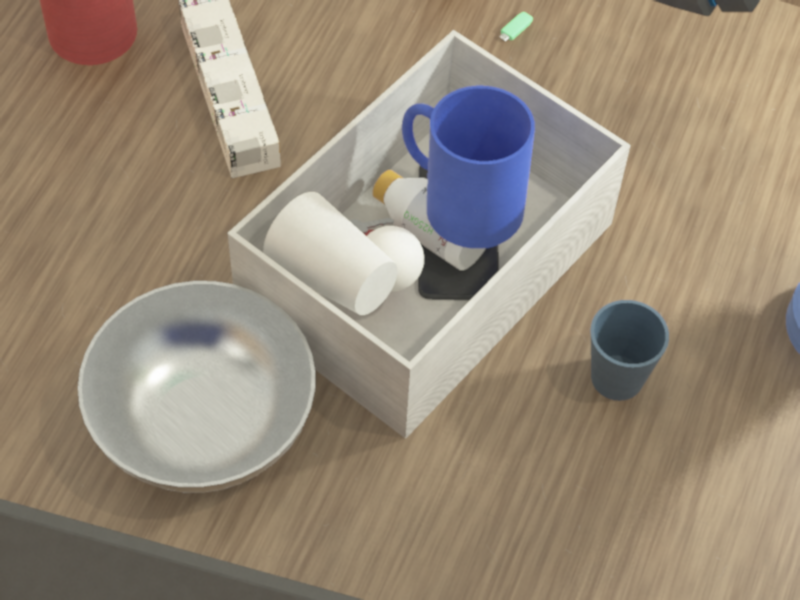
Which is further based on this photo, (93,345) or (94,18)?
(94,18)

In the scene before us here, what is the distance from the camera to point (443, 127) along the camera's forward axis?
1421 mm

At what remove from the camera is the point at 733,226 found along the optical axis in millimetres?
1548

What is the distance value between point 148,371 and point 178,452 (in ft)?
0.263

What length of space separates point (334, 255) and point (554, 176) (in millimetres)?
290

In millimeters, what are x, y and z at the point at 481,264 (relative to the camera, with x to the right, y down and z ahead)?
(74, -32, 1504)

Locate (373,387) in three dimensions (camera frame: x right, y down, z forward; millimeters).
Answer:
(-22, 74, 1392)

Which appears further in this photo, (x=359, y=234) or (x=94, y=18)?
(x=94, y=18)

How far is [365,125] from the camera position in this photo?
146.6 centimetres

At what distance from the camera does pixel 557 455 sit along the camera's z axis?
4.642 ft

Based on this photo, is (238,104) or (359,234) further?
(238,104)

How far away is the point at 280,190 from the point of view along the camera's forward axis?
1.408 m

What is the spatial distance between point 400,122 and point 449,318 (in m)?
0.191

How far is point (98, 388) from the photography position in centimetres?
139.3

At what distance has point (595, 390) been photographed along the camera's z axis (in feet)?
4.757

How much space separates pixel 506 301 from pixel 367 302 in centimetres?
13.0

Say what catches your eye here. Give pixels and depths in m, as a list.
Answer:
- cup (330, 254): 1.355 m
- bowl (197, 386): 1.436 m

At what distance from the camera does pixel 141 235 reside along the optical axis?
1.524 m
